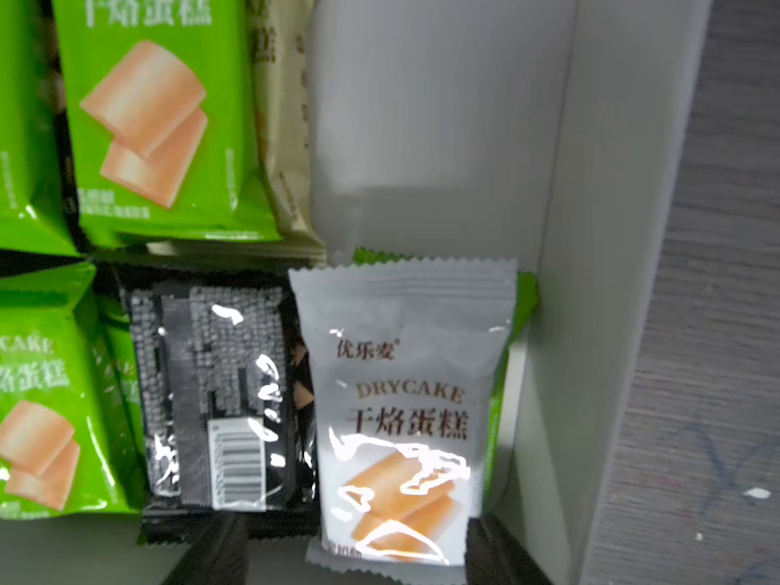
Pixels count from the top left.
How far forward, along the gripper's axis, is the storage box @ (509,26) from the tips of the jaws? about 6.8 cm
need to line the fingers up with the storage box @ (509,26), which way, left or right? right
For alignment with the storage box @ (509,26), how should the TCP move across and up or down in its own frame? right 3.5 cm / up 9.3 cm
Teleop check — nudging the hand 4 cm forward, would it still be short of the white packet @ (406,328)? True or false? false
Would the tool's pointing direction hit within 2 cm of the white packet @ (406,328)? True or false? false
